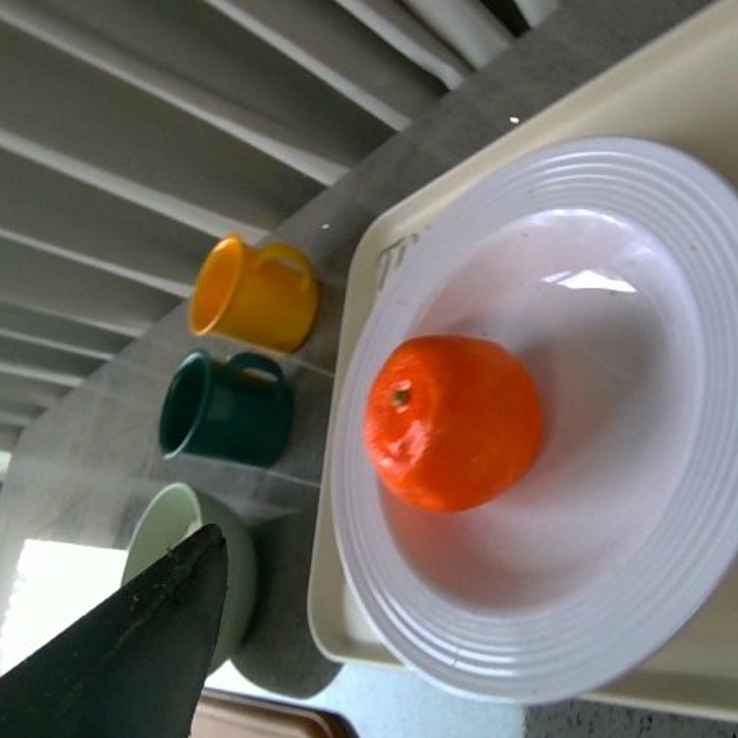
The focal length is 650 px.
What horizontal direction, left or right, takes the plate @ x=604, y=257 to the orange @ x=452, y=424 in this picture? Answer: left
Would the fingertips go beyond being level with the plate @ x=604, y=257 if the gripper moved 30 cm the way it points? Answer: yes
With the orange @ x=452, y=424 as the fixed target, is the plate @ x=604, y=257 moved down or up in the image? Answer: down
